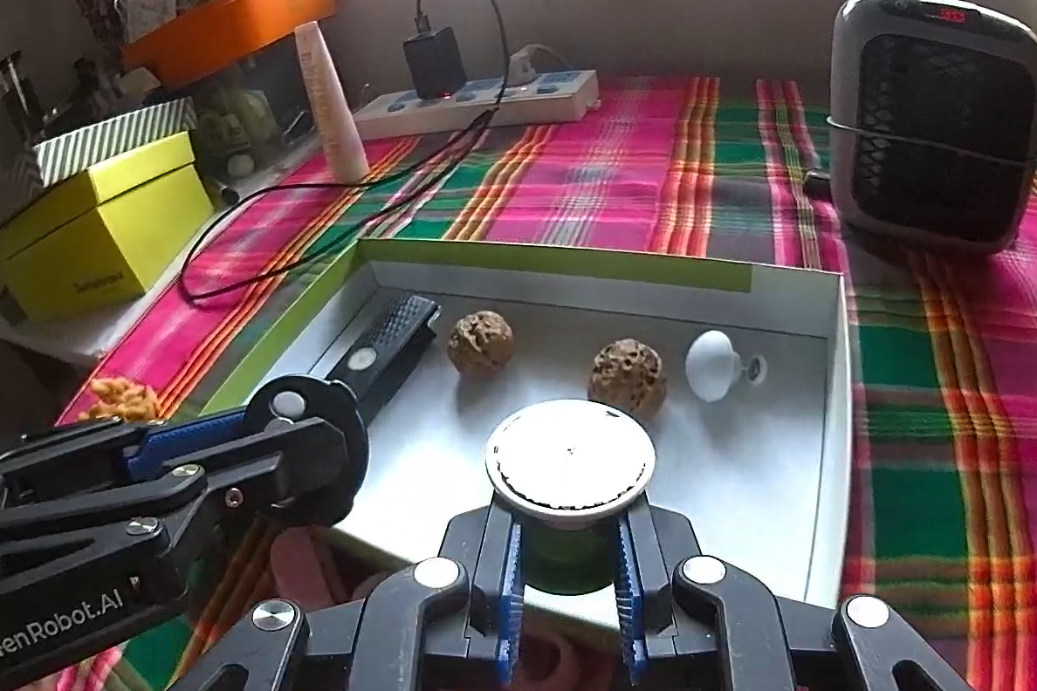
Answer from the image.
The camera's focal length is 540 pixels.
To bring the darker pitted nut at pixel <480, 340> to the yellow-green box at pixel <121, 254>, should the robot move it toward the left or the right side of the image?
Left.
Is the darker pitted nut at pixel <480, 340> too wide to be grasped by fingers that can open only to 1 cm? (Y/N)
Y.
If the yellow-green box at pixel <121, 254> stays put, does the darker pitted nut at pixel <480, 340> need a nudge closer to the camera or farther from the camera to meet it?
Farther.
